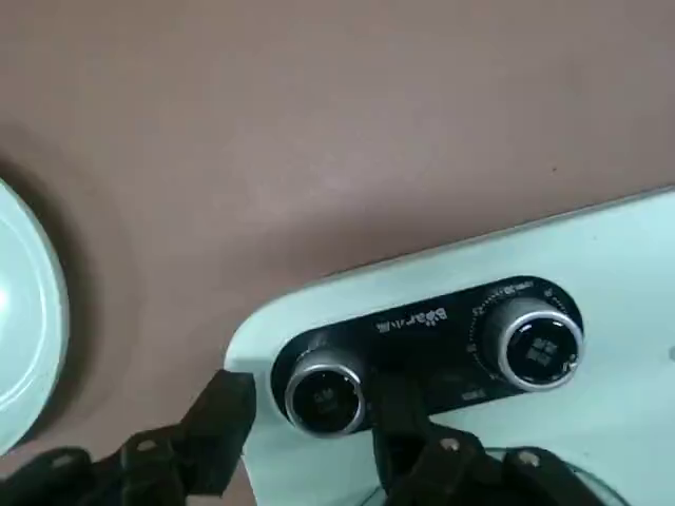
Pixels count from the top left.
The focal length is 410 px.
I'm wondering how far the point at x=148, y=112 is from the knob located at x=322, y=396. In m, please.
roughly 0.183 meters
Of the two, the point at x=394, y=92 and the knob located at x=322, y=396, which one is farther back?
That would be the point at x=394, y=92.
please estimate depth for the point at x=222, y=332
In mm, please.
Somewhere near 238 millimeters.
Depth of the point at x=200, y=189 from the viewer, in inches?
About 9.1 inches.
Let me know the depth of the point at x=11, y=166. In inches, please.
Roughly 9.3 inches.
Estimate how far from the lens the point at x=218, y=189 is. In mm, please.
It's 230 millimeters away.
